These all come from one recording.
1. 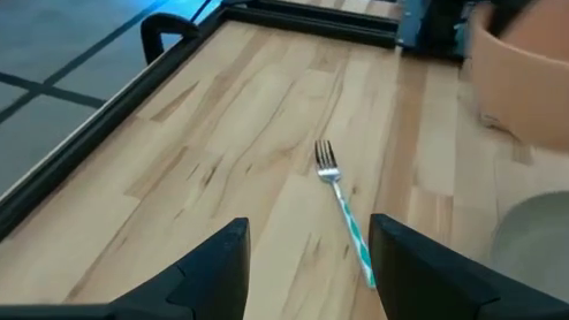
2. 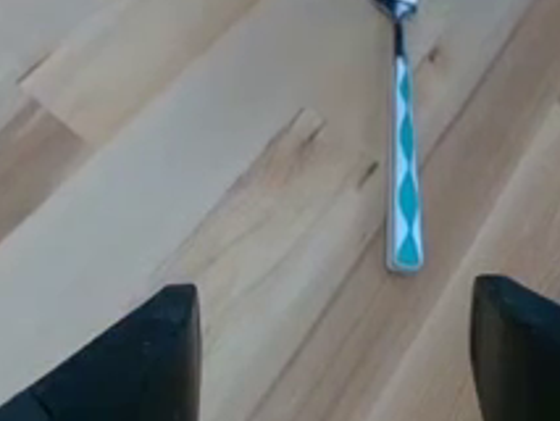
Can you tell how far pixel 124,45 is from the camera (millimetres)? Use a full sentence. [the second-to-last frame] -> Pixel 124,45 is at a depth of 2260 mm.
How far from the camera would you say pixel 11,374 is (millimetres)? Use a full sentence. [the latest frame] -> From the lens, pixel 11,374 is about 258 mm away.
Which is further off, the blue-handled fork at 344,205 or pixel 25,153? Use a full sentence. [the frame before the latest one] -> Of the blue-handled fork at 344,205 and pixel 25,153, the more distant from the viewpoint is pixel 25,153.
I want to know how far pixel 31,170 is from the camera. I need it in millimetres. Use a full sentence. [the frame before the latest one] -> From where the picture was taken, pixel 31,170 is about 383 mm away.
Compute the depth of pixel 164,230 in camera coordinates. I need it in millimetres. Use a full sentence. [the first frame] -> Seen from the camera, pixel 164,230 lies at a depth of 356 mm.
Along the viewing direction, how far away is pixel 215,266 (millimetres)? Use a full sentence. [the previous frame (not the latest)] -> The image puts pixel 215,266 at a depth of 72 mm.
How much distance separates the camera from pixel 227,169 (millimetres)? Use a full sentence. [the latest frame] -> The camera is separated from pixel 227,169 by 319 mm.
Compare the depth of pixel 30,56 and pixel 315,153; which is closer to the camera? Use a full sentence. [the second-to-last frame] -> In the depth comparison of pixel 30,56 and pixel 315,153, the closer one is pixel 315,153.
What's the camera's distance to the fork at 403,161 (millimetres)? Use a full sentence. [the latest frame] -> The z-distance from the camera to the fork at 403,161 is 344 mm.
